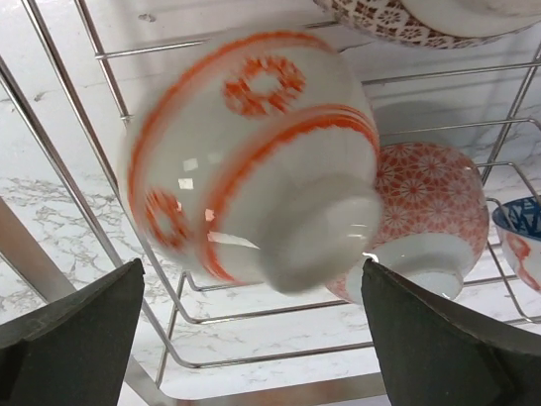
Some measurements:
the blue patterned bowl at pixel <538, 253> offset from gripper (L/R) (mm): right: 142
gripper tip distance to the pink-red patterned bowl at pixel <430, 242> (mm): 99
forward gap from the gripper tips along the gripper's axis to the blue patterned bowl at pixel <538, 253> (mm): 29
